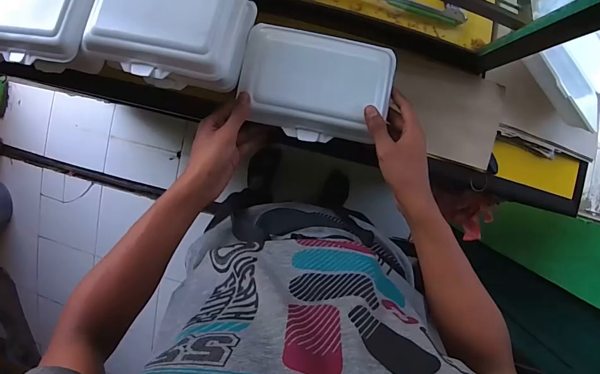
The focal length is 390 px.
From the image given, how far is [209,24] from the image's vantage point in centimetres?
37.3

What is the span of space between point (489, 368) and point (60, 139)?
5.007 feet

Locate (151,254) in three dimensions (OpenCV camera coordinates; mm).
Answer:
(-158, 74, 394)

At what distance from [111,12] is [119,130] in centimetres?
104.8

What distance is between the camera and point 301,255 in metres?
0.37

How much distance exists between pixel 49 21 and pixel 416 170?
1.525 ft

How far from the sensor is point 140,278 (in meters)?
0.39

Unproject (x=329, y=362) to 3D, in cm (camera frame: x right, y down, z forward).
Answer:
(1.8, 11.0, 22.7)

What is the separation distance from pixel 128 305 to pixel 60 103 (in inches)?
49.11

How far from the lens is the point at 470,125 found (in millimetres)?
516

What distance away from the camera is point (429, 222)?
42.1 centimetres

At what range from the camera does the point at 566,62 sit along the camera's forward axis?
49.3cm

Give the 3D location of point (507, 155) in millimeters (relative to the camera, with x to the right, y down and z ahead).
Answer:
(311, -43, 525)

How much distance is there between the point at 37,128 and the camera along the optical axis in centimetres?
128.3

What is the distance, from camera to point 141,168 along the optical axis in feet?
4.40

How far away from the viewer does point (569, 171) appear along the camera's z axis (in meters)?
0.54

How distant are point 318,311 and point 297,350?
0.175ft
